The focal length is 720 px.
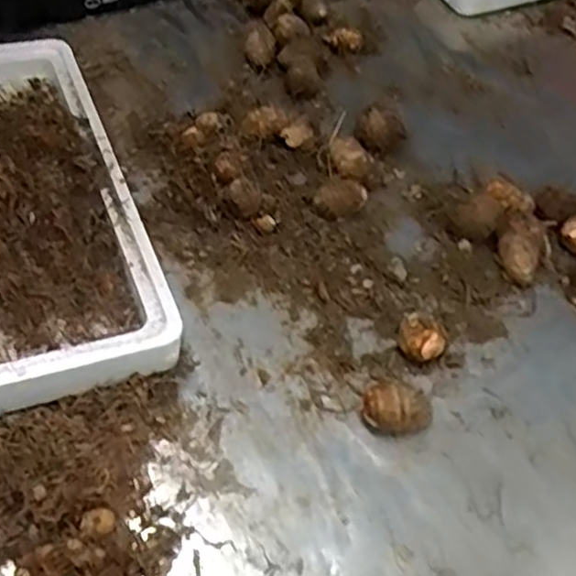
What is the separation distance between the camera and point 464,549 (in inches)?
21.58

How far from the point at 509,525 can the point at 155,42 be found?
0.70m

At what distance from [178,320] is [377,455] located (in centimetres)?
18.9

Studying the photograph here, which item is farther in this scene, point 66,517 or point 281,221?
point 281,221

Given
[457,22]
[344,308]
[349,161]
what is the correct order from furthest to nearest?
[457,22], [349,161], [344,308]

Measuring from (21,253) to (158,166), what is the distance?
0.20 m

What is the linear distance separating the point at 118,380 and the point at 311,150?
0.34 m

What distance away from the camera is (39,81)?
2.663 ft

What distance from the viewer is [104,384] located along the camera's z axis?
56.5 centimetres

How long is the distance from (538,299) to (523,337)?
0.151ft

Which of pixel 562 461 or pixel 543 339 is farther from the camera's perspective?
pixel 543 339

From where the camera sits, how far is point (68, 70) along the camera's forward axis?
796mm

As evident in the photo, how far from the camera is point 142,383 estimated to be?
0.58 meters

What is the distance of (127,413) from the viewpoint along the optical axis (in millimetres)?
564

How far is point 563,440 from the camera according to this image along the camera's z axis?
0.61m

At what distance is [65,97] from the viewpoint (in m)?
0.79

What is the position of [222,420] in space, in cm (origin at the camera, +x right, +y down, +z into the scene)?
(-5.4, 10.7, 58.5)

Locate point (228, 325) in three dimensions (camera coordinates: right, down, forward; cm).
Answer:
(-5.4, 3.3, 64.2)

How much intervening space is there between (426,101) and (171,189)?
0.33 meters

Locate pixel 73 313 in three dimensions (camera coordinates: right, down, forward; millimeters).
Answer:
(-182, 22, 592)

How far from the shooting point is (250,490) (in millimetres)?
552

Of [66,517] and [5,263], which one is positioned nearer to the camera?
[66,517]

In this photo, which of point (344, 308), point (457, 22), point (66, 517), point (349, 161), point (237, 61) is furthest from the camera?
point (457, 22)
